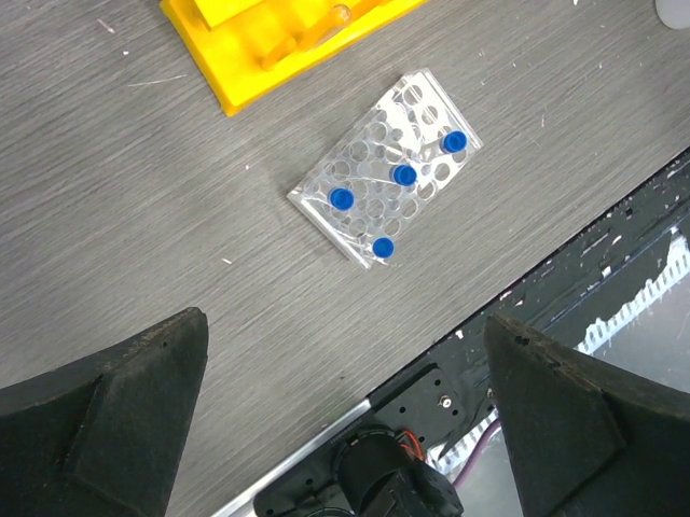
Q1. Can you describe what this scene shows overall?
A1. Two dark gripper fingers reach in from the bottom over a grey, wood-grained table. A clear rack holding a few capped tubes sits on the table, with part of a bright plastic object at the top edge. Black hardware and wiring run along the table's edge at the lower right.

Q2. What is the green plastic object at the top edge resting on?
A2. It's yellow, not green, and rests on the table.

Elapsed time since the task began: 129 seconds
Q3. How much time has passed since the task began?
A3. 129 seconds

Q4. For the log: distance between the point seen at column 261, row 49 and point column 564, row 329? (Unit: cm) Roughly is fine. Digits only.
A4. 38

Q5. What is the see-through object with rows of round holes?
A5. It is a clear plastic rack for tubes.

